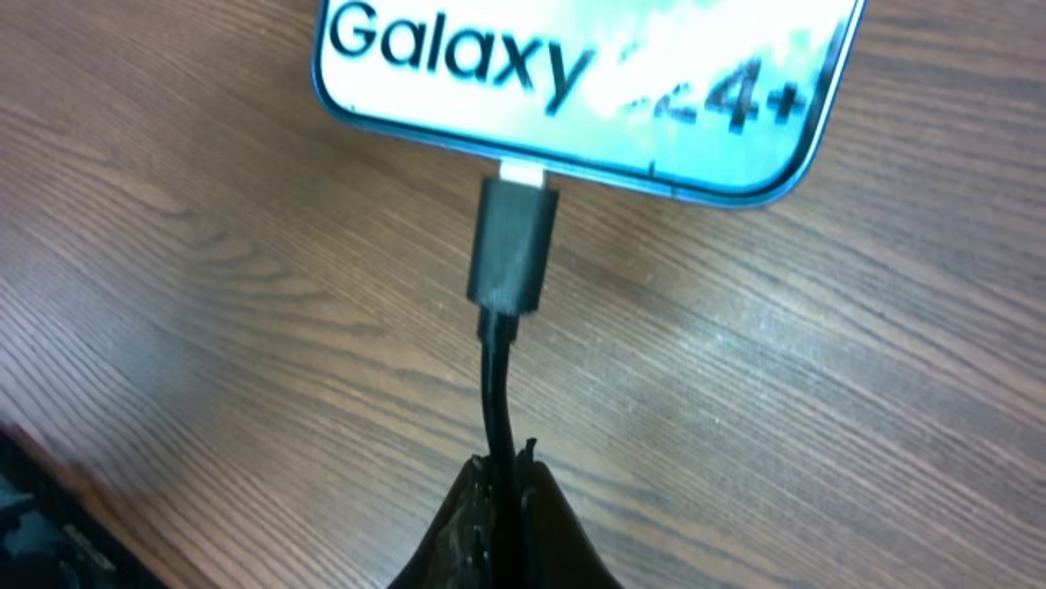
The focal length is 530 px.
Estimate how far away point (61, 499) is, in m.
0.34
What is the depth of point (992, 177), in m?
0.25
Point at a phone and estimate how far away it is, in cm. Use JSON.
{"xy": [659, 97], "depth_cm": 6.9}
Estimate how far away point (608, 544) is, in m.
0.26
